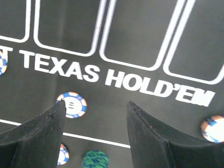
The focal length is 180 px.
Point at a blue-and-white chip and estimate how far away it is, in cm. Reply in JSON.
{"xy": [72, 105], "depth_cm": 24.2}
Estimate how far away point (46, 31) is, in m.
0.204
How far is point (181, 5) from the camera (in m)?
0.186
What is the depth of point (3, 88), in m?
0.240
